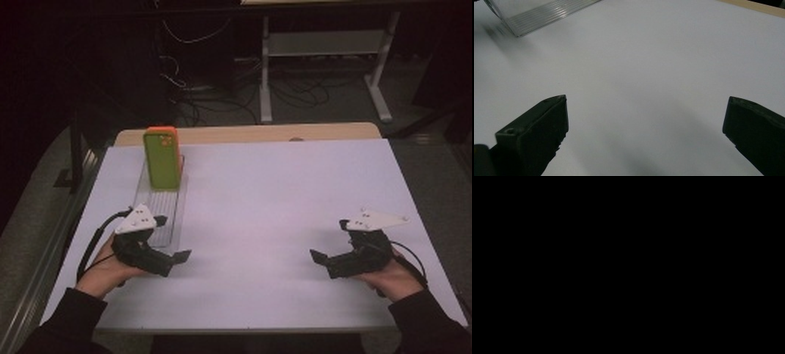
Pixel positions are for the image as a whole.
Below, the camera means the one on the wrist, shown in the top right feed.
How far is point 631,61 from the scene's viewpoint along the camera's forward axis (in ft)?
0.785

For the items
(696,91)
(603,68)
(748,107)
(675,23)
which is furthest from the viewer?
(675,23)

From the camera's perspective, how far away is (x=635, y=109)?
0.187 meters

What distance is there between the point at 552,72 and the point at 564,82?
0.033m

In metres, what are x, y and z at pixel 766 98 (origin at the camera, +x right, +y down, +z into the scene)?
(0.160, 0.012, 0.185)

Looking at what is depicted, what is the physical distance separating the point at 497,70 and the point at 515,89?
0.065 m

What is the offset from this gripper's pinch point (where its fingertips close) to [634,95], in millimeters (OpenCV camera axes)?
(-3, 2, 88)

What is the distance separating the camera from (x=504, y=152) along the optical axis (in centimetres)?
5.3

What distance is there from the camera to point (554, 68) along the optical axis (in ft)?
0.790

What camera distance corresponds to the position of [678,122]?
0.173 m

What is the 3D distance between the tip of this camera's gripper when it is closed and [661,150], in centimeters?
7.3

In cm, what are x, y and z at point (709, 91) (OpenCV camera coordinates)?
(9.8, 0.5, 19.6)

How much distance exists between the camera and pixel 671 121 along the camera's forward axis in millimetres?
174

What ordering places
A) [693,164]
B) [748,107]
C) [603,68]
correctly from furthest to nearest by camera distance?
[603,68] > [693,164] > [748,107]

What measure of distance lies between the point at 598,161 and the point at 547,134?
100 mm

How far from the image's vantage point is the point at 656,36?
0.906 ft

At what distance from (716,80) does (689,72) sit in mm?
36

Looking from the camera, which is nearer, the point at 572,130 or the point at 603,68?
the point at 572,130

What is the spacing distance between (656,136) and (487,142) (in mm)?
182

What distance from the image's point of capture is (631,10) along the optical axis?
343 millimetres

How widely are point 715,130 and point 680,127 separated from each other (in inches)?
1.41

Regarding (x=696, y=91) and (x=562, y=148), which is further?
(x=696, y=91)

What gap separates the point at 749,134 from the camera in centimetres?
7.3

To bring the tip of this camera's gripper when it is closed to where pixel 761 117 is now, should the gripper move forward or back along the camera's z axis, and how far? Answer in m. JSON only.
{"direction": "back", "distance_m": 0.046}

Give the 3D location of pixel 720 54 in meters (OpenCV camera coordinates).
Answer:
(0.136, -0.051, 0.239)

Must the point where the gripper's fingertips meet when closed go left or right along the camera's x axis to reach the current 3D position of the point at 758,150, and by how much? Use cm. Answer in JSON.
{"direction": "right", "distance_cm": 4.8}

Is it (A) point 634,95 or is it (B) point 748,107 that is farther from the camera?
(A) point 634,95
